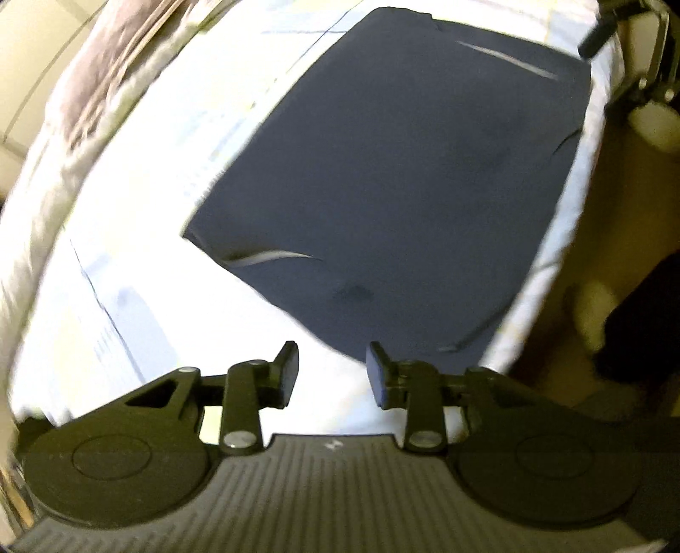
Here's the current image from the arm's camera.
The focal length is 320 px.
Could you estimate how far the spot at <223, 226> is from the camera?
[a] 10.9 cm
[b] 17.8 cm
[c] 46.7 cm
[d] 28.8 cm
[d] 28.8 cm
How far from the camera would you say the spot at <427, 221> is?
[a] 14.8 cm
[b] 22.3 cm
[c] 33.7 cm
[b] 22.3 cm
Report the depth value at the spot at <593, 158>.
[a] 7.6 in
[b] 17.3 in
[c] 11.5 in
[a] 7.6 in
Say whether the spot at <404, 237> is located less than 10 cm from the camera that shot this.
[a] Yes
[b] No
[b] No
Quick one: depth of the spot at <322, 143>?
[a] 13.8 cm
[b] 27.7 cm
[b] 27.7 cm
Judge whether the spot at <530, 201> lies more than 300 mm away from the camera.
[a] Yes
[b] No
[b] No
